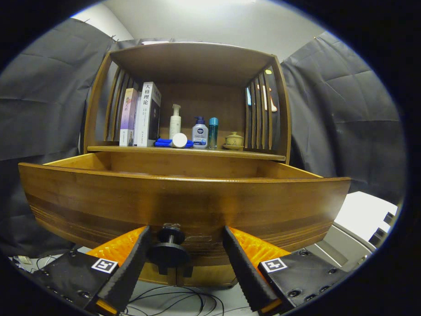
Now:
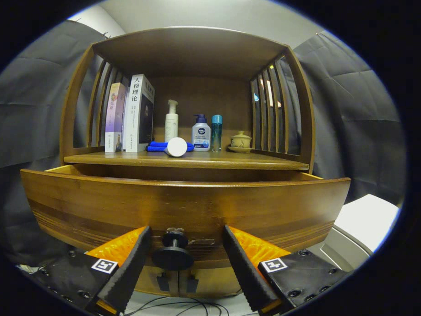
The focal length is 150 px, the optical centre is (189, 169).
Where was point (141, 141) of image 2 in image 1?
[150, 138]
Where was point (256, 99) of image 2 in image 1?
[249, 104]
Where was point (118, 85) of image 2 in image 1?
[132, 90]
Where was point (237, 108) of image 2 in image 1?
[232, 111]
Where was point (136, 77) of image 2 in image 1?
[147, 84]
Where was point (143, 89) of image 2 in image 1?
[153, 94]
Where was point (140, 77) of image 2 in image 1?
[150, 84]
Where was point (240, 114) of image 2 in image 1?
[234, 117]
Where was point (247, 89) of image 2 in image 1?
[242, 95]
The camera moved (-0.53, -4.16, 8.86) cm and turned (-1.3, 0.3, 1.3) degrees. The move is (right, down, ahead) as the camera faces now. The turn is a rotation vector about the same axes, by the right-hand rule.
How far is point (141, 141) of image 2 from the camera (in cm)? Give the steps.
Match in image 1: (150, 138)
Lens distortion: too large to triangulate
Depth ≈ 41.5 cm
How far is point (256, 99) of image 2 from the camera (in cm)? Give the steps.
Match in image 1: (249, 104)
Lens distortion: too large to triangulate
Depth ≈ 51.2 cm
